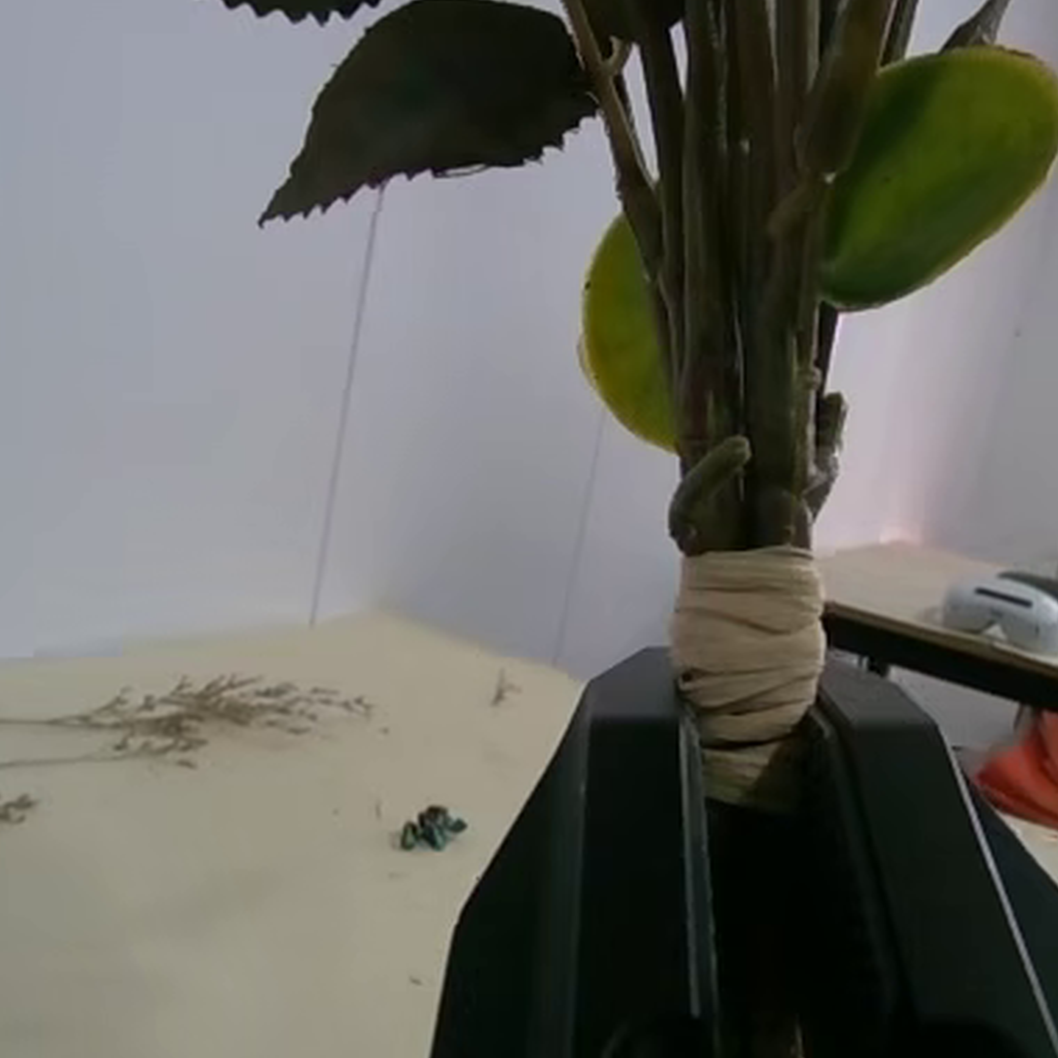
To grasp the tan wrap, what opening width is needed? In cm, please. Format: JSON
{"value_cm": 1.1}
How long is the tan wrap from one end to the other? In cm, please. Format: JSON
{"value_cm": 1.8}
